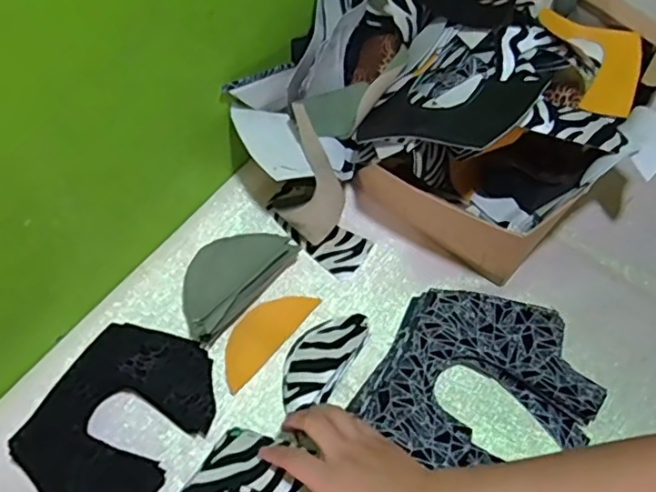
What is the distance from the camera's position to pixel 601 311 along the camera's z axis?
0.592 meters

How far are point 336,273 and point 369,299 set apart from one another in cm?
4.5

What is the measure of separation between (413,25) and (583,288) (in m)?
0.327

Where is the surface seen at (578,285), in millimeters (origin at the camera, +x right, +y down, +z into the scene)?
(258, 41, 604)

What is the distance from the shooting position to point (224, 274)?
1.934 feet

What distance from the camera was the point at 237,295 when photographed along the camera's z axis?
1.928ft

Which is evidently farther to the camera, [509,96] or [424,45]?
[424,45]

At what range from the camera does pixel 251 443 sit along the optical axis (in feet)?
1.721

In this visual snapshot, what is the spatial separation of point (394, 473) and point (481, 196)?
11.46 inches

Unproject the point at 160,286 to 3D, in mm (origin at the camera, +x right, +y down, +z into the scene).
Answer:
(-163, 39, 617)

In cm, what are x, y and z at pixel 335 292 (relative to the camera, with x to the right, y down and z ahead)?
(0.8, 4.6, 60.8)

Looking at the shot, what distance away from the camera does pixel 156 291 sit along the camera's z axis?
615mm

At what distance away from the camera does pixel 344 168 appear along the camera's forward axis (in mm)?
625

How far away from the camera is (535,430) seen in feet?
1.785

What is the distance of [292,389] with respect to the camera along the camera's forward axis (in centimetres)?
56.3

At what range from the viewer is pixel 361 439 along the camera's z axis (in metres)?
0.484

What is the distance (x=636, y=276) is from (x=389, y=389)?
0.288 meters

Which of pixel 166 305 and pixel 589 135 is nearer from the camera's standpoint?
pixel 589 135

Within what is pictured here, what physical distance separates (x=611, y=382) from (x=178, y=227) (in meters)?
0.460

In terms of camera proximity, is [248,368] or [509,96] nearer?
[509,96]

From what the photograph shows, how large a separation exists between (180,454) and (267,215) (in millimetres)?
244
